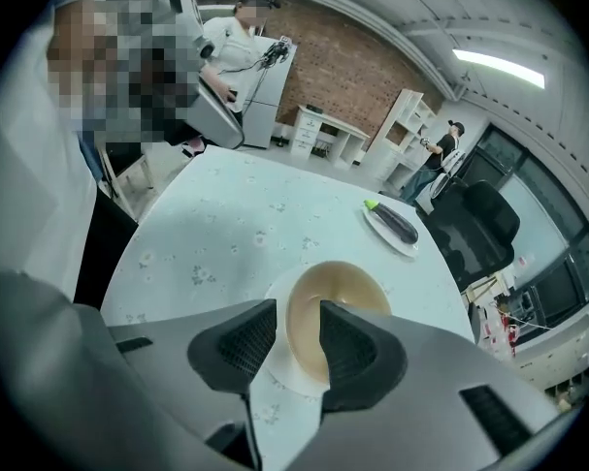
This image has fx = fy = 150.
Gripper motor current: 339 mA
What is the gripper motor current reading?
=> 339 mA
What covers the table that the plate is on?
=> A pale floral tablecloth
What's the depth to the spot at x=304, y=311? In centimetres, please. Return JSON.
=> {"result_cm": 14.7}
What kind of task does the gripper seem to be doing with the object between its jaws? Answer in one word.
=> Grasping
what is distance of the bowl at x=352, y=285 to the camera
In centimetres, please. Return JSON.
=> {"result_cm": 16.3}
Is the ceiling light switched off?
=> No, it's on.
